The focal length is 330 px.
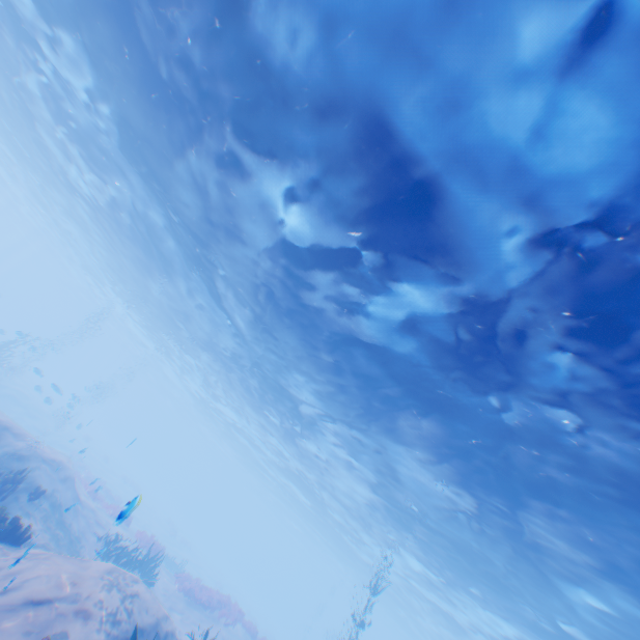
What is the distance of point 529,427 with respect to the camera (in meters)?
9.79

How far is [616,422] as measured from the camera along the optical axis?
7929 mm

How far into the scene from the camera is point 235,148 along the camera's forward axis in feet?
35.5

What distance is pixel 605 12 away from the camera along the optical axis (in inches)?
178

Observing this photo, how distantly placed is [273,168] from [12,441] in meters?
13.6

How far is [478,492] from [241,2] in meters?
17.7

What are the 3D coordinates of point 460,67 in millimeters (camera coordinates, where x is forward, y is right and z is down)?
(5851, 2450, -4417)

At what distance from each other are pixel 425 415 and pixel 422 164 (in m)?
9.20

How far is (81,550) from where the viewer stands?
13.0m

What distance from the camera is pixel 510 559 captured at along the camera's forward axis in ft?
50.2

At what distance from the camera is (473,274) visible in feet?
26.4

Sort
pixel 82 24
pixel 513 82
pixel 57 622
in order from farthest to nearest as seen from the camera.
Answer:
1. pixel 82 24
2. pixel 57 622
3. pixel 513 82

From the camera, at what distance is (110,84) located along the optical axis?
13.4 meters

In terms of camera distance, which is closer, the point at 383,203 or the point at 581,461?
the point at 383,203

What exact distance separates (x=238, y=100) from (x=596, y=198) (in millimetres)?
9106

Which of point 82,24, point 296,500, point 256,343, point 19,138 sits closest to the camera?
point 82,24

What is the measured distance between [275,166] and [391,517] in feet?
75.3

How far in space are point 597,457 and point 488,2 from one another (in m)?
10.5

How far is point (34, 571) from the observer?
687cm

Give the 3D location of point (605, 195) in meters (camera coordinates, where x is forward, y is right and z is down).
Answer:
(5.62, 4.78, -2.09)

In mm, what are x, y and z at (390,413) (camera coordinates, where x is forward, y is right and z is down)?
(14499, 3066, 4068)

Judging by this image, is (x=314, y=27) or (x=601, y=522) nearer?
(x=314, y=27)

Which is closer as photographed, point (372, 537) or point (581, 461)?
point (581, 461)
